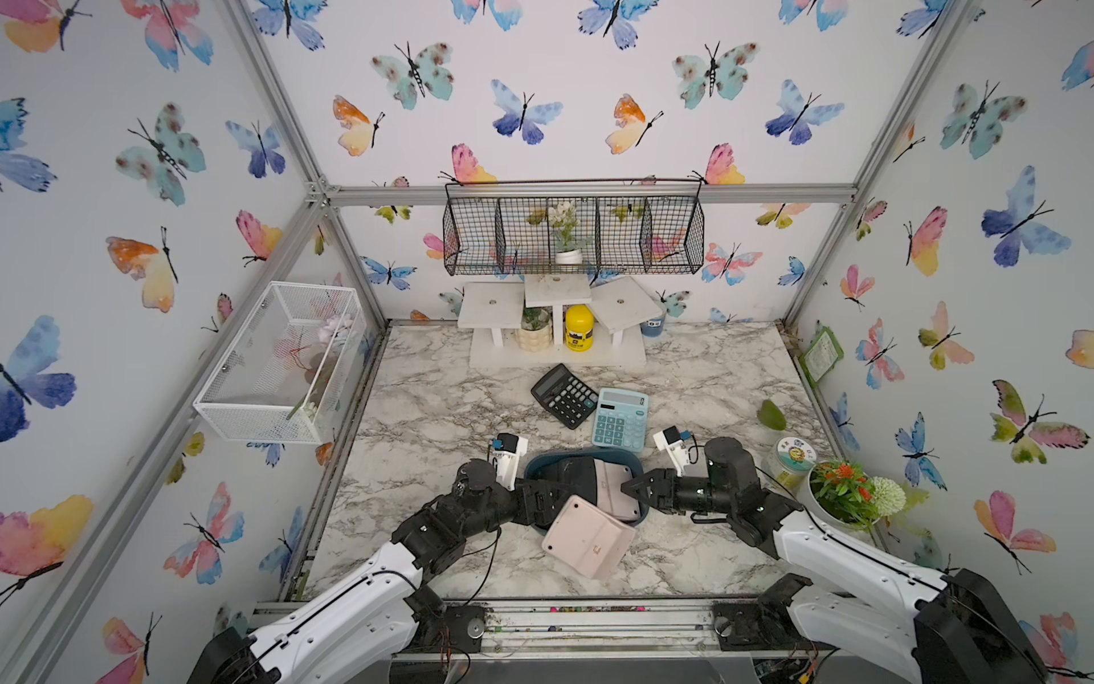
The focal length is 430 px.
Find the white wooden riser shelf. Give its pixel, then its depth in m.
(493, 337), 1.140 m
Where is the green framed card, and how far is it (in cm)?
(818, 365), 113.1 cm
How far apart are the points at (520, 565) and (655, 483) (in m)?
0.32
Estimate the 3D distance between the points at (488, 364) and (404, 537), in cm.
60.2
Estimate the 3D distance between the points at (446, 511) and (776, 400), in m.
0.84
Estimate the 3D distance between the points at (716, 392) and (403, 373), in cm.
81.0
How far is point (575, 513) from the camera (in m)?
0.78
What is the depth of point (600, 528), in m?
0.78
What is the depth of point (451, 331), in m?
1.22
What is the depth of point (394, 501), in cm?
90.6
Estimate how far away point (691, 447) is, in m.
0.77
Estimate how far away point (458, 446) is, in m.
0.99
